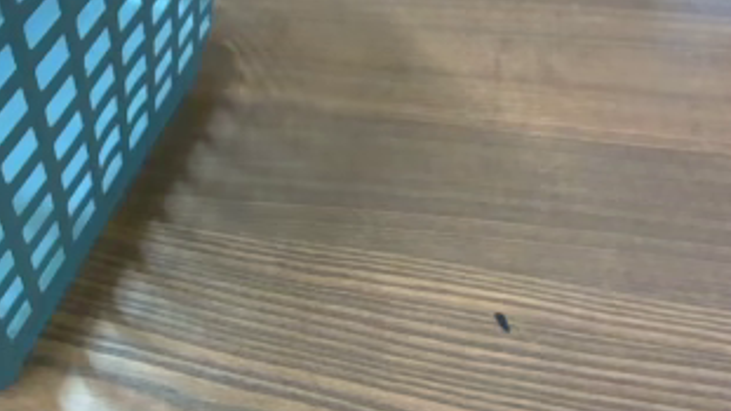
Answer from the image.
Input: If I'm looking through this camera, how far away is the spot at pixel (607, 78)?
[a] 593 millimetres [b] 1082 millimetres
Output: [a]
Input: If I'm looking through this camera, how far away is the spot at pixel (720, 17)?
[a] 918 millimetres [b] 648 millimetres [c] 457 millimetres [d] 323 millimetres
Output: [b]
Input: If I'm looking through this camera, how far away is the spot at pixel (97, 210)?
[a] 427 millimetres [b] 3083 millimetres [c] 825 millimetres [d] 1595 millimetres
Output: [a]
